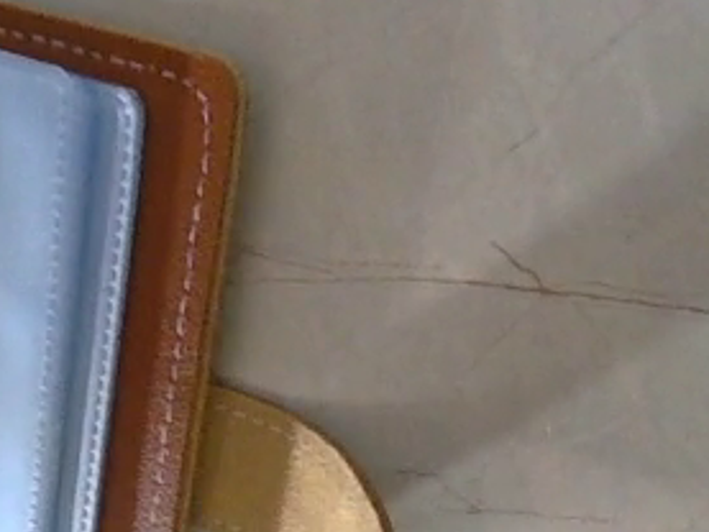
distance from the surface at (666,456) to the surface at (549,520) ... 0.016 meters
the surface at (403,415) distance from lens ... 0.124 meters
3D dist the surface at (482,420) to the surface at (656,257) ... 0.029 meters
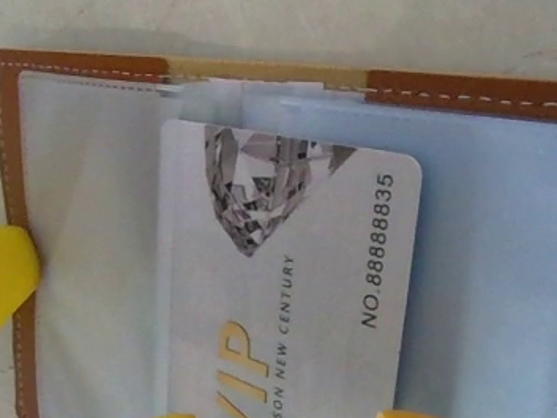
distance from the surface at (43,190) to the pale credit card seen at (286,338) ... 0.080 meters
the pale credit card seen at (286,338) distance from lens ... 0.111 meters
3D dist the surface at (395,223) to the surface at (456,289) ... 0.014 meters
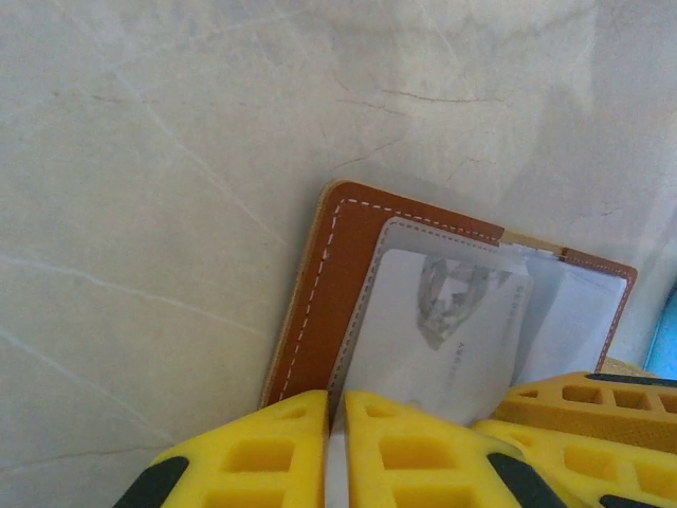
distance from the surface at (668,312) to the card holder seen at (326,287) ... 0.236 meters
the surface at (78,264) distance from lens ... 0.063 meters
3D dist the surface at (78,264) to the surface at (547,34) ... 0.127 meters
